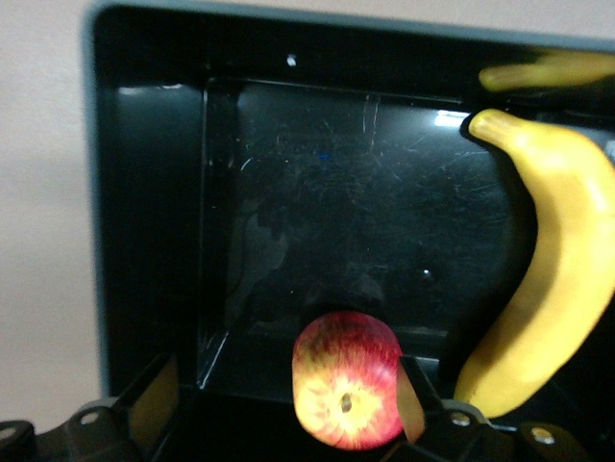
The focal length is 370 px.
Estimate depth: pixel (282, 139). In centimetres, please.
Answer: Its depth is about 22.7cm.
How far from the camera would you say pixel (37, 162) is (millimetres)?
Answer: Somewhere near 243mm.
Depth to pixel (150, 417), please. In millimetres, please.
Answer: Its depth is about 125mm.
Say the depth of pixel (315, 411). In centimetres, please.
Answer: The depth is 19.7cm.
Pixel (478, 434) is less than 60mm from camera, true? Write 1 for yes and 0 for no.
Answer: 0
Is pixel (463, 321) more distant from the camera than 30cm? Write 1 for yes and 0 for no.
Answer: 0
